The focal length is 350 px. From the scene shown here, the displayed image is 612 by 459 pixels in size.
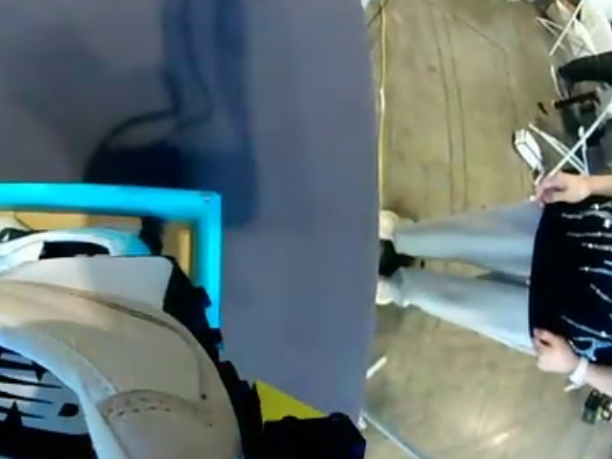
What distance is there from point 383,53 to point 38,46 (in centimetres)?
147.2

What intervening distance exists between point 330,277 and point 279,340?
0.099 m

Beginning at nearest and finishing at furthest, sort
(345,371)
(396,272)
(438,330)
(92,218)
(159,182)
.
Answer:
(92,218) < (159,182) < (345,371) < (396,272) < (438,330)

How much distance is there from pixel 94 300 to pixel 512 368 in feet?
7.868

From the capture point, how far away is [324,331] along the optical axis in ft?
1.405

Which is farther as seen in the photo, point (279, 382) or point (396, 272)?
point (396, 272)

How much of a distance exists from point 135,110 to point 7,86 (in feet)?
0.598

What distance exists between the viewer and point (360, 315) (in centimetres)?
44.9

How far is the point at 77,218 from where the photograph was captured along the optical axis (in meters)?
0.313

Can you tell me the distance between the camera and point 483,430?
5.717 ft

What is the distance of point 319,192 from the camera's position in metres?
0.431

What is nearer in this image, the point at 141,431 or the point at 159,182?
the point at 141,431

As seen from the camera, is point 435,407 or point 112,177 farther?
point 435,407

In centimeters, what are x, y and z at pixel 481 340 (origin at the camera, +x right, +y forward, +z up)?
(99.2, 166.6, -56.9)

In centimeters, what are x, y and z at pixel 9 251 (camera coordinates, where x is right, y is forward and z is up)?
(-23.8, 20.6, -1.5)

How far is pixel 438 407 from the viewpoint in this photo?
5.106ft

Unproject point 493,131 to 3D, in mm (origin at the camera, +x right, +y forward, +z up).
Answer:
(1101, 1739, 557)

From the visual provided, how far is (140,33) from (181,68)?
0.077 meters

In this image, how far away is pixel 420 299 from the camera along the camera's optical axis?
3.484 feet

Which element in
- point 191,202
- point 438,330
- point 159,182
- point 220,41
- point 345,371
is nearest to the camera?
point 191,202

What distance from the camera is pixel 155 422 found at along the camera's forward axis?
2.32 inches

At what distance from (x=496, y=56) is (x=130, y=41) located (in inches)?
91.57

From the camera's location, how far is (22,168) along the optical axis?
0.292 meters
